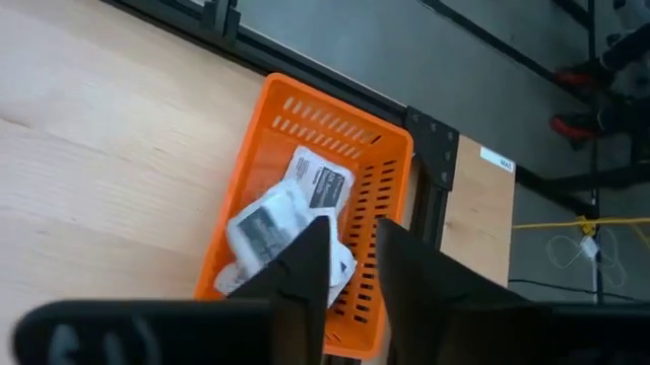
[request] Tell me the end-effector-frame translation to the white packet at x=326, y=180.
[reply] Left by 0.9 cm, down by 3.3 cm, forward by 14.8 cm.
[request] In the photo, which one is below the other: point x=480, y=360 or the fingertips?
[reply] Point x=480, y=360.
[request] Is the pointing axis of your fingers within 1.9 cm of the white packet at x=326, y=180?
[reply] Nope.
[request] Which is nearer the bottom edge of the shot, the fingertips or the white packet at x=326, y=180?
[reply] The fingertips.
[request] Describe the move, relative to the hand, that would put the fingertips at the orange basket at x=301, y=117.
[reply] Left by 2.8 cm, up by 1.7 cm, forward by 14.5 cm.
